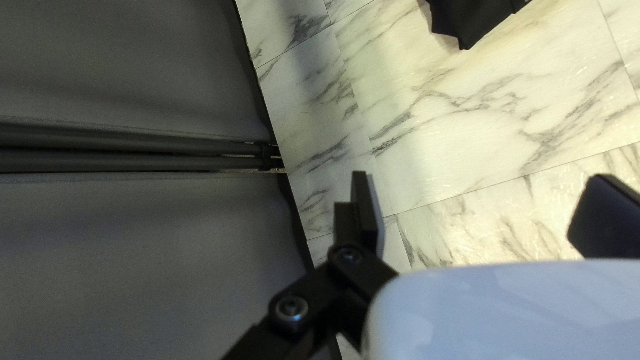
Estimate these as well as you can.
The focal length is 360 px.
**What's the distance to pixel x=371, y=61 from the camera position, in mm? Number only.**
533

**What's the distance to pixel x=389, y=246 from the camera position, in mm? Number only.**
534

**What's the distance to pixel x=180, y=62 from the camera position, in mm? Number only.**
512

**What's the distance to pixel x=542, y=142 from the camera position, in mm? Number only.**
440

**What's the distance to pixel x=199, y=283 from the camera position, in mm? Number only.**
422

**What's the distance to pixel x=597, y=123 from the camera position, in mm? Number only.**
415

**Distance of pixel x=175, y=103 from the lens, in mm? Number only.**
476

